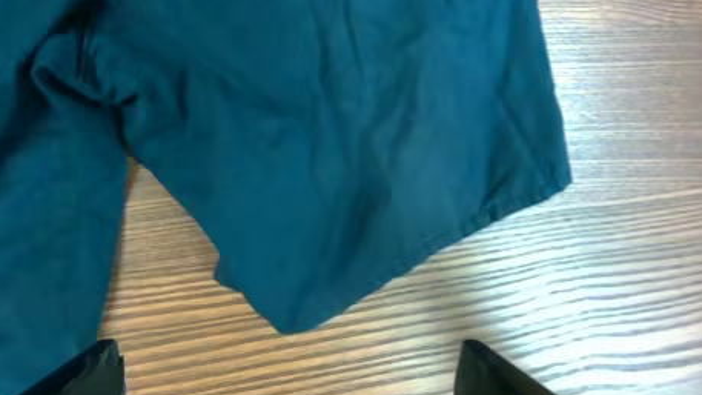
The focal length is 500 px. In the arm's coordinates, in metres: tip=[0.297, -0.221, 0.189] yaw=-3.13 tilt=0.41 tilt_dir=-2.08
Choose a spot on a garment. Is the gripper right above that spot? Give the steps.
Garment: pixel (298, 51)
Going straight down, the gripper lands at: (220, 211)
Gap right in the image ≈ 0.045 m
Gap up in the image ≈ 0.092 m
Image right, in the arm's axes = (cos(yaw), sin(yaw)) = (cos(-3.13), sin(-3.13)) = (-1.000, -0.012)
Image up, in the arm's axes = (-sin(yaw), cos(yaw)) = (0.012, -1.000)
Move = gap right × image right + gap up × image up = 0.045 × (-1.000, -0.012) + 0.092 × (0.012, -1.000) = (-0.044, -0.093) m
Goal = tip + move = (0.297, -0.221) + (-0.044, -0.093) = (0.253, -0.314) m
Length of the move = √((-0.044)² + (-0.093)²) = 0.103 m
Lined up (within 0.02 m)? 0.103 ≥ 0.02, so no
